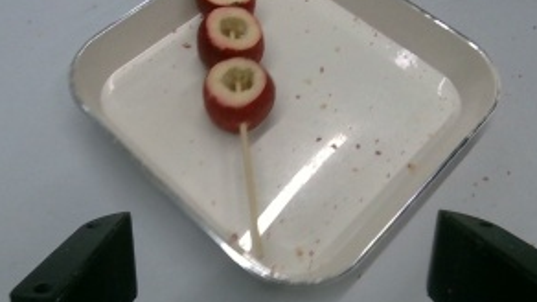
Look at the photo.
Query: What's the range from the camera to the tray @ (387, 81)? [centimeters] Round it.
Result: I'd estimate 19 cm.
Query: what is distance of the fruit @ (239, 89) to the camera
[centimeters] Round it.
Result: Looks like 17 cm.
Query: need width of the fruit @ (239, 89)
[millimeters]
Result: 31 mm or so.
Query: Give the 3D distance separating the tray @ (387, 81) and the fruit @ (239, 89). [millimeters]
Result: It's about 75 mm.
